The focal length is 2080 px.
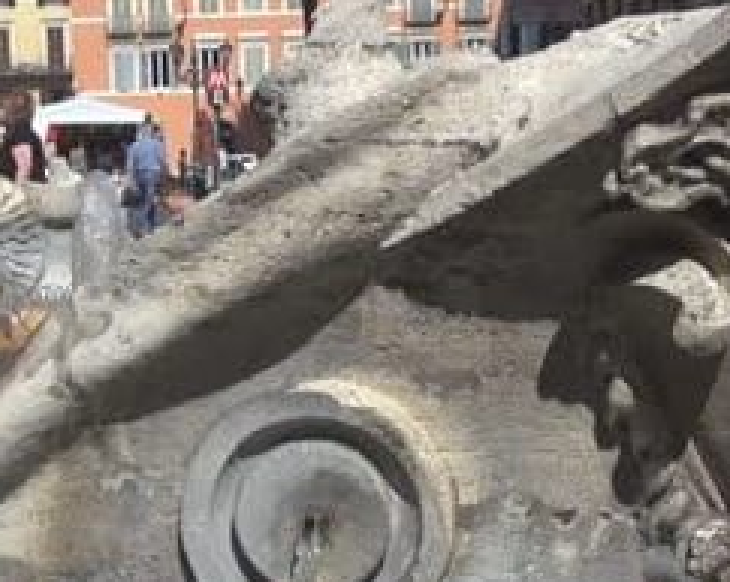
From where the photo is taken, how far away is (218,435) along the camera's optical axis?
90.1 inches

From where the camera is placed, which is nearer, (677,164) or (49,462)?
(677,164)

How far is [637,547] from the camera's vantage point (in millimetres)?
2236

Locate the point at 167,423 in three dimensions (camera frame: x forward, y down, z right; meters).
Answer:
(2.32, 0.15, -0.22)

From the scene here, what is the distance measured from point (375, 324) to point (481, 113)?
256 mm

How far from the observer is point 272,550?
7.46ft

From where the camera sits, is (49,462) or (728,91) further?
(49,462)

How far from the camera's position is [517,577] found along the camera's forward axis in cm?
226

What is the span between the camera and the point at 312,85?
2427 millimetres

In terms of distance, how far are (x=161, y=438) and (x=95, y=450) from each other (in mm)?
81

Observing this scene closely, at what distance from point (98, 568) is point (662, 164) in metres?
0.82

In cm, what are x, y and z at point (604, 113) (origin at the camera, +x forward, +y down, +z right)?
(201, -17, 23)

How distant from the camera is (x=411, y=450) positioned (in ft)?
7.33

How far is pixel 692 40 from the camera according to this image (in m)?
1.97

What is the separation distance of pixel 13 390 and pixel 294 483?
0.35m

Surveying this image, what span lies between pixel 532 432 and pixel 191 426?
1.25 feet

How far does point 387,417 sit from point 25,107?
970 centimetres

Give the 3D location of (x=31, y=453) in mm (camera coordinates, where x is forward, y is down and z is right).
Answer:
(2354, 185, -380)

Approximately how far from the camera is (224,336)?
226cm

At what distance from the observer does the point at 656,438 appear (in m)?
2.19
